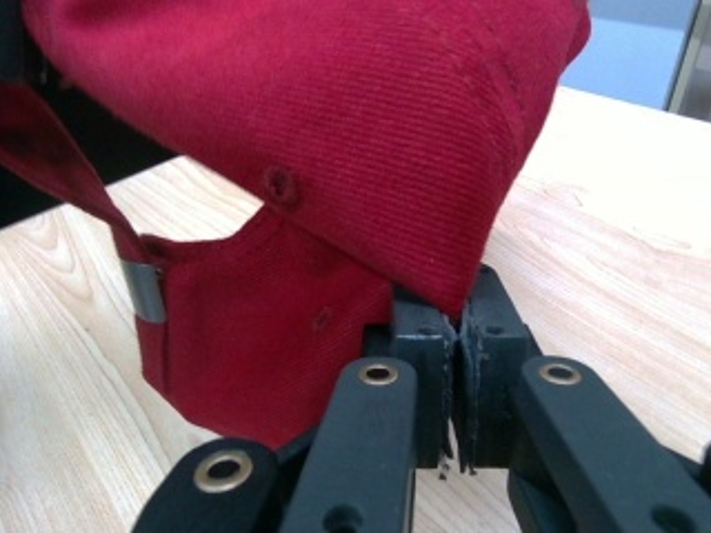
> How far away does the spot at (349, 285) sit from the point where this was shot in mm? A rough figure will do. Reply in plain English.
Approximately 126 mm.
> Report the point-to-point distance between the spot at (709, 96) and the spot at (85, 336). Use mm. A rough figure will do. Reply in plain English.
1837 mm
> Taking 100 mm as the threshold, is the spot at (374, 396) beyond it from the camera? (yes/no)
No
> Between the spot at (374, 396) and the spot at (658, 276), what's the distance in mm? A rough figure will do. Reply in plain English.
Straight line: 266 mm.
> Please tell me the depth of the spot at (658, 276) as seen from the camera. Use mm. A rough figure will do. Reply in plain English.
Depth: 268 mm.
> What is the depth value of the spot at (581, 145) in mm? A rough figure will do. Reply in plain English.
Its depth is about 393 mm.
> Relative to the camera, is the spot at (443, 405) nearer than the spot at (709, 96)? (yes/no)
Yes
